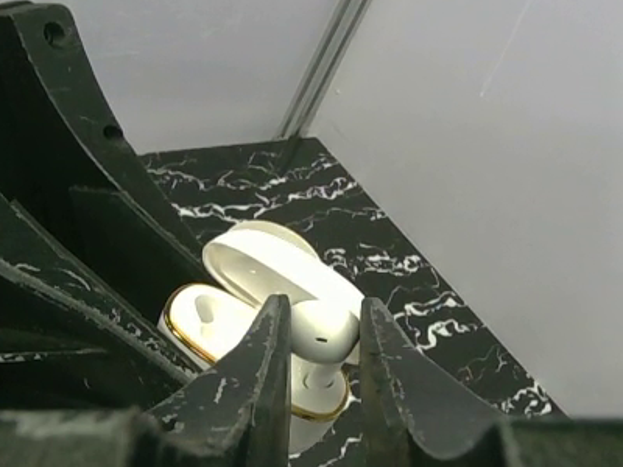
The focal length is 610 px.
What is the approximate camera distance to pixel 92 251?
0.606 ft

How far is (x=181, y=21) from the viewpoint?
719 millimetres

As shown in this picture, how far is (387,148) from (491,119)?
17.5 centimetres

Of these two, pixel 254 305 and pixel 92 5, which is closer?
pixel 254 305

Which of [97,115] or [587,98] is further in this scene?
[587,98]

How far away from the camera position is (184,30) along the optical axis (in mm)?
732

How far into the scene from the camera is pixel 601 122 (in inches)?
25.93

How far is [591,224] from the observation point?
0.69 m

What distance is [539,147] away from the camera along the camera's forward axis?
2.353 feet

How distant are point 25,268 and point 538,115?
67.4 centimetres

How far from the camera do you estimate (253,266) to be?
0.17m

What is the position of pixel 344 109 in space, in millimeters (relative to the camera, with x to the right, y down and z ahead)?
(51, -189, 929)

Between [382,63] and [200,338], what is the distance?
76.6cm

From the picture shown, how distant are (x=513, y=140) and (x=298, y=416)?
0.66 metres

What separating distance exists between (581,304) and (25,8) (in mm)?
697

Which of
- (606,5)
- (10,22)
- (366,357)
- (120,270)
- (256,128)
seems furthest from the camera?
(256,128)

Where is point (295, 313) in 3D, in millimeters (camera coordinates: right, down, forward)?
(-4, 19, 144)

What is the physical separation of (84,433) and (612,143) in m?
0.71

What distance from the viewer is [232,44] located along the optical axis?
79.3 cm

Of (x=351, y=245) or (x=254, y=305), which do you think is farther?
(x=351, y=245)

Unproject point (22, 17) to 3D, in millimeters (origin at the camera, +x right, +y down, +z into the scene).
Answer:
(-77, -58, 164)

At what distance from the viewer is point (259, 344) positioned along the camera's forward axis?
109 mm

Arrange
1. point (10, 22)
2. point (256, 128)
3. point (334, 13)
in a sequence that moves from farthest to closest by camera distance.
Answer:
1. point (256, 128)
2. point (334, 13)
3. point (10, 22)
